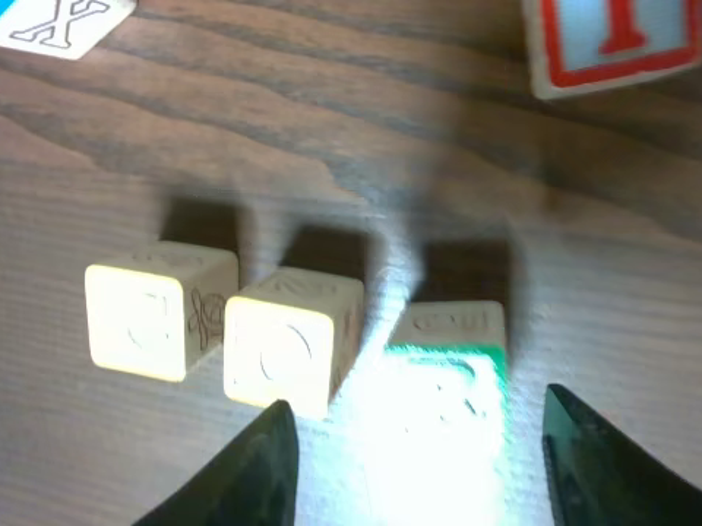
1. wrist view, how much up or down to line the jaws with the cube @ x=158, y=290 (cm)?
up by 1.2
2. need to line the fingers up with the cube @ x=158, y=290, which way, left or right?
left
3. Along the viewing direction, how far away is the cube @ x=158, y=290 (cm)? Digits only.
12.5
